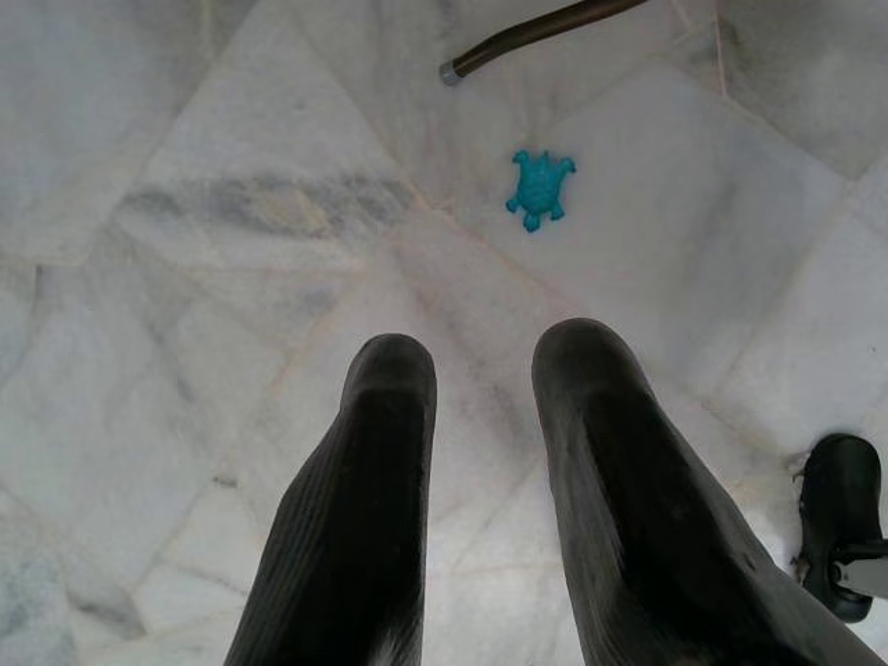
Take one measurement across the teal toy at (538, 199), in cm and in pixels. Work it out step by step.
Actual size: about 9.1 cm
Endpoints: (535, 230), (545, 151)
Apparent size = sqrt((545 - 535)^2 + (230 - 151)^2) = 80 px
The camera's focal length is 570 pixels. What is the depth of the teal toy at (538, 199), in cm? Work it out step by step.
Depth = focal length * actual size / apparent size = 570 * 9.1 / 80 = 64.8 cm
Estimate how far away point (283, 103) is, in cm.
72.1
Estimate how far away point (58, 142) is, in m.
0.79
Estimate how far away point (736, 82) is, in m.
0.65
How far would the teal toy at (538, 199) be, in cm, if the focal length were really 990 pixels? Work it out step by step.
Depth = focal length * actual size / apparent size = 990 * 9.1 / 80 = 112.6 cm
